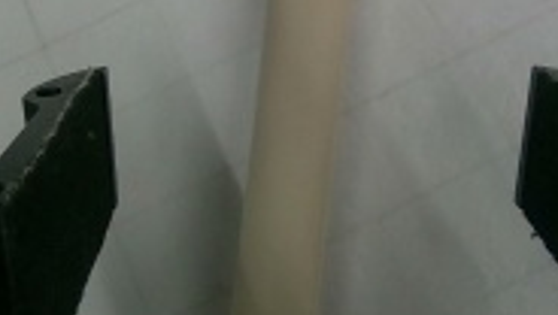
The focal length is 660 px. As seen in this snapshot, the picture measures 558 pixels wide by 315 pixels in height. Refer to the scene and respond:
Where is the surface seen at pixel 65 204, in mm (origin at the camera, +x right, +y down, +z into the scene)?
(-25, 5, 77)

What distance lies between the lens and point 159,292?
118 mm

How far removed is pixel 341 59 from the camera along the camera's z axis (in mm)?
122

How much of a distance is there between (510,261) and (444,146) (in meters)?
0.022

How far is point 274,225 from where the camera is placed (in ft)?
0.319

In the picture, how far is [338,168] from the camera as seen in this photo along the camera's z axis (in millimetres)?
121

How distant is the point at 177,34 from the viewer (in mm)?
127

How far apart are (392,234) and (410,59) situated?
33 millimetres

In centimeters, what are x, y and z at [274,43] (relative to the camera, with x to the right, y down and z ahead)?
(-0.1, -2.1, 12.1)

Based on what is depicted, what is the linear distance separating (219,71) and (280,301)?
46 millimetres

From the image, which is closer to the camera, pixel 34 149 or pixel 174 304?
pixel 34 149

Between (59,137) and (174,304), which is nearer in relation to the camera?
(59,137)

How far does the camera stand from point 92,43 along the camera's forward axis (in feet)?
0.421

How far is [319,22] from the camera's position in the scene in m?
0.121

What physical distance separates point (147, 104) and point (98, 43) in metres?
0.017

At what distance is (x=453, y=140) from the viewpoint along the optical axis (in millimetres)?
120

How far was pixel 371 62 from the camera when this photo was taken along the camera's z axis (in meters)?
0.124

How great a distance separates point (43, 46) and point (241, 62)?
0.040 m

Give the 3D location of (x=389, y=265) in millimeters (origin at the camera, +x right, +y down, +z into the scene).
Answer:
(19, 18, 117)
